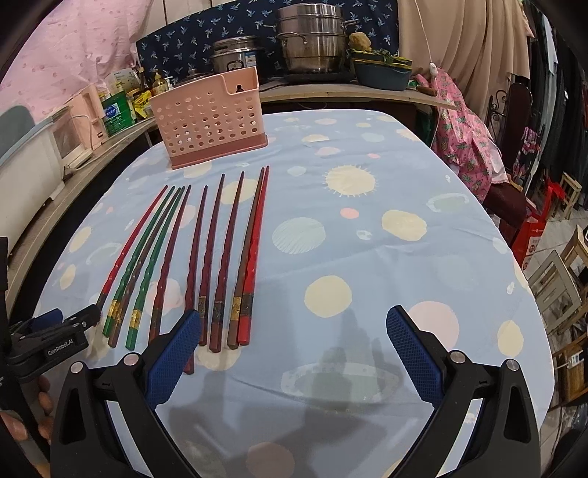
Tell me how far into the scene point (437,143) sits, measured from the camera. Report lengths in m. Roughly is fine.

0.73

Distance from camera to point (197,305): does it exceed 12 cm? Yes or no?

yes

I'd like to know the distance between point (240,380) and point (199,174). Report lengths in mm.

300

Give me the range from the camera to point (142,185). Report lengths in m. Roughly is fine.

0.34

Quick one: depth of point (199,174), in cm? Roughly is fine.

32

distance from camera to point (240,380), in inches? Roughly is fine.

5

